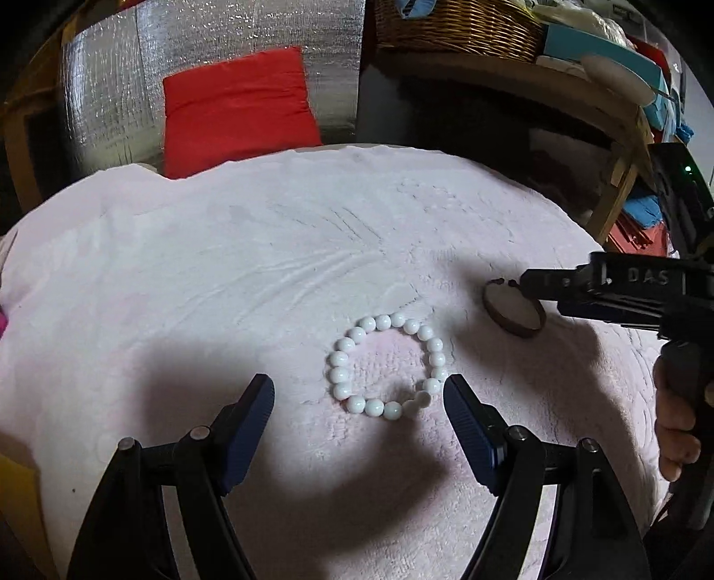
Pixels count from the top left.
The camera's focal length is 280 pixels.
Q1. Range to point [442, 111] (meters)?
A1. It's about 0.773 meters away.

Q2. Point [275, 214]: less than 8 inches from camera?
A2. no

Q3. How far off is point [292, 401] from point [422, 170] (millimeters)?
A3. Straight line: 391 millimeters.

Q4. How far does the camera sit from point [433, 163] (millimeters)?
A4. About 421 millimeters.

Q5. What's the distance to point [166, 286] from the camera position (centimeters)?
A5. I'd estimate 18.9 centimeters.

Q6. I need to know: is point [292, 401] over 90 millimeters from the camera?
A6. yes

